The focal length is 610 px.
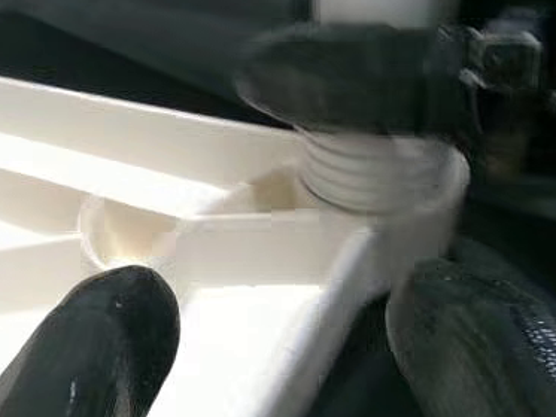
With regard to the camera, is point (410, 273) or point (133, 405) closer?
point (133, 405)

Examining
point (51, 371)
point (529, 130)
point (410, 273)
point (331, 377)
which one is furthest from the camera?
point (331, 377)

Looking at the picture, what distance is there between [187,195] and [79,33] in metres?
0.17

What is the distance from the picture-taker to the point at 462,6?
0.14 m

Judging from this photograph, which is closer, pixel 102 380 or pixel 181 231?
pixel 102 380

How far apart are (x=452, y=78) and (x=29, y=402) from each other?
0.10m

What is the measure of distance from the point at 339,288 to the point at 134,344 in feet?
0.31

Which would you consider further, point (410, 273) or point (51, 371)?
point (410, 273)

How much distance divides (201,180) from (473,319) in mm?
149

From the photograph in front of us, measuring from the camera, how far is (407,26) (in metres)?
0.14

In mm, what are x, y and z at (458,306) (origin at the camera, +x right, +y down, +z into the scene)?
(23, 13, 80)

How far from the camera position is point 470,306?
79 mm

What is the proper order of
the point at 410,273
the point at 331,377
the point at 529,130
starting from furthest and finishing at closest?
1. the point at 331,377
2. the point at 529,130
3. the point at 410,273

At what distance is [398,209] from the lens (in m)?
0.17

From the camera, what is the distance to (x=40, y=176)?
22.9 cm

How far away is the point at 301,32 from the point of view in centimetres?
14.6

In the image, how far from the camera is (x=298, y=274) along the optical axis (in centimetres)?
18.2

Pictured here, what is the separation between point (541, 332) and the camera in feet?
0.23

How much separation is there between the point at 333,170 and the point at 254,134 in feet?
0.12

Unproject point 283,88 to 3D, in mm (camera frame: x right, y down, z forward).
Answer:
(1, -28, 147)

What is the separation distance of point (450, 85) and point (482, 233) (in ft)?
0.33

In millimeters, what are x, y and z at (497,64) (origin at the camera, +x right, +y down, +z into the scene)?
(43, -28, 126)

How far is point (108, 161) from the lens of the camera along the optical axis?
23.2 cm
